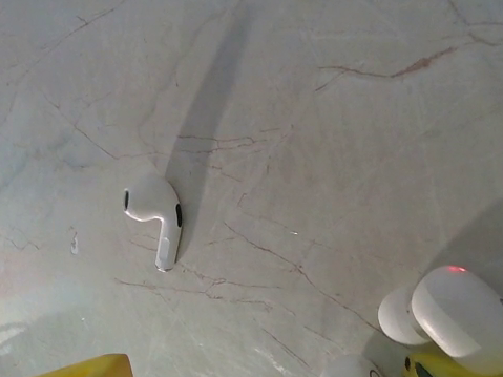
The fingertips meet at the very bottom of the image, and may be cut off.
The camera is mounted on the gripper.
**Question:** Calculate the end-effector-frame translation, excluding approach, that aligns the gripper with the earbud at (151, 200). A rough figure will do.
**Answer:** left: 4 centimetres; up: 2 centimetres

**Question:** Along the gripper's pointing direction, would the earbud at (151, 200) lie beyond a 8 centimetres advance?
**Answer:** no

